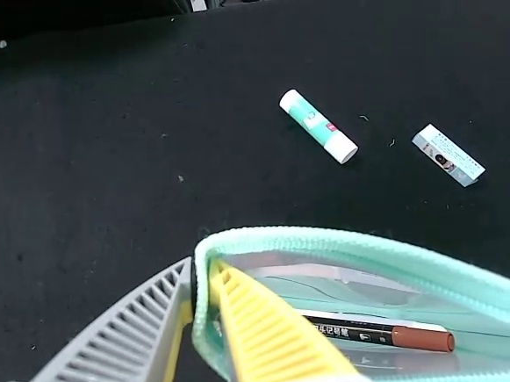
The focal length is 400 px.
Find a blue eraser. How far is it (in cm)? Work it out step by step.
Position in the image: (447, 154)
Edge pixels: (420, 132), (477, 180)
Size in the image = sqrt((477 - 420)**2 + (180 - 132)**2) = 75 px
Physical size ~ 5.1 cm
Distance from the camera = focal length * physical size / size in the image = 400 * 5.1 / 75 = 27.2 cm
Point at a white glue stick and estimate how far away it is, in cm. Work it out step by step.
Position in the image: (318, 126)
Edge pixels: (283, 95), (351, 156)
Size in the image = sqrt((351 - 283)**2 + (156 - 95)**2) = 91 px
Physical size ~ 6.9 cm
Distance from the camera = focal length * physical size / size in the image = 400 * 6.9 / 91 = 30.3 cm
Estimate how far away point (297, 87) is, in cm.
30.9
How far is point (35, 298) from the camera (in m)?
0.279
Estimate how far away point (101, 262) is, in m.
0.283
